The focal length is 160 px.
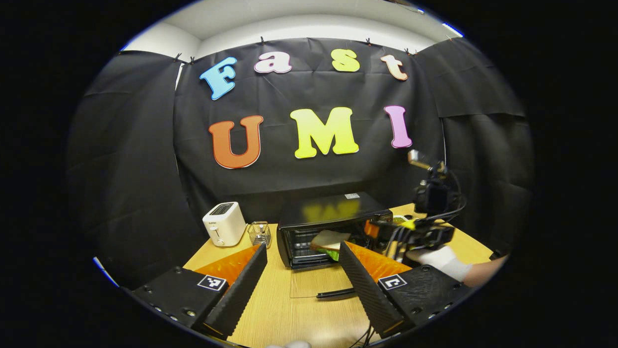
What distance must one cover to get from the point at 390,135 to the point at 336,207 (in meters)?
0.616

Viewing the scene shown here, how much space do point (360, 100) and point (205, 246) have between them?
1163 millimetres

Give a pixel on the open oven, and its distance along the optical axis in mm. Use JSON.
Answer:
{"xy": [331, 221], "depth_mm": 382}

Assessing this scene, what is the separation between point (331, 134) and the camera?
31.47 inches

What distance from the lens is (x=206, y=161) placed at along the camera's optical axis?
0.726 meters

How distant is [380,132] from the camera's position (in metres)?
0.791

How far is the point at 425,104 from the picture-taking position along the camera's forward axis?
0.776 metres

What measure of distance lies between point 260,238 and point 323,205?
0.296m

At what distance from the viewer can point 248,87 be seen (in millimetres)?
710

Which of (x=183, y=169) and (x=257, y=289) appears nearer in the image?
(x=257, y=289)

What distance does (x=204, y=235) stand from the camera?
2.616 ft

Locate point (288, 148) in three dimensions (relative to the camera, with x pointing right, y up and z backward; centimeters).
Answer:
(-10.4, 14.4, -77.7)

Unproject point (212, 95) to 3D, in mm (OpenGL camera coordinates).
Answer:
(-552, 520, -679)

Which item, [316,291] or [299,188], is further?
[299,188]

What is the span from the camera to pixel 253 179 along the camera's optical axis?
756 millimetres

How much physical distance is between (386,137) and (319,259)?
2.489ft

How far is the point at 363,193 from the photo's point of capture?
0.567m

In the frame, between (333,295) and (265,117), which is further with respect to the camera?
(265,117)
